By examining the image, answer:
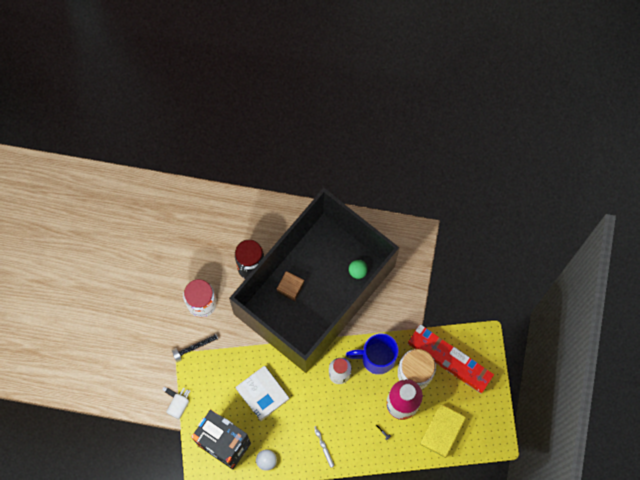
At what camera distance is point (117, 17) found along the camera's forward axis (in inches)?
155.70

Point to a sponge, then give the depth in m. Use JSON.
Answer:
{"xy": [443, 430], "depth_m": 2.865}

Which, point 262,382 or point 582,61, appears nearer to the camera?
point 262,382

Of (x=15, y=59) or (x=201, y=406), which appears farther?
(x=15, y=59)

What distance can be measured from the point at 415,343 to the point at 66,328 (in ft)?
2.42

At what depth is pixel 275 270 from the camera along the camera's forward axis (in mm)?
2973

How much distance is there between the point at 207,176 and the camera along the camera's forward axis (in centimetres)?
383.8

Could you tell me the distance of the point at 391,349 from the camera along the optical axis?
2.92 metres

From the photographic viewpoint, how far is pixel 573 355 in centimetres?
288.1

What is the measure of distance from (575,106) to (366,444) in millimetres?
1428

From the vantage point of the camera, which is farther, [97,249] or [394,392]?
[97,249]

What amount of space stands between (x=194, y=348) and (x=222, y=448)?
0.28 meters

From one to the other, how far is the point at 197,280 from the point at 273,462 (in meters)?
0.40

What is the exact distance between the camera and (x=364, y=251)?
9.792 ft

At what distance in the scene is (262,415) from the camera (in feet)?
9.41

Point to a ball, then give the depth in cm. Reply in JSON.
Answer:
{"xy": [266, 460], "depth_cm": 283.3}

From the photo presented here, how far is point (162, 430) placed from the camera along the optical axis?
12.018 feet

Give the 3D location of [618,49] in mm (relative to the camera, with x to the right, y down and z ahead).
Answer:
(846, -540, 3936)

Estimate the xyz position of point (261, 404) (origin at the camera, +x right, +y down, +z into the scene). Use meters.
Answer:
(-0.121, 0.341, 2.875)
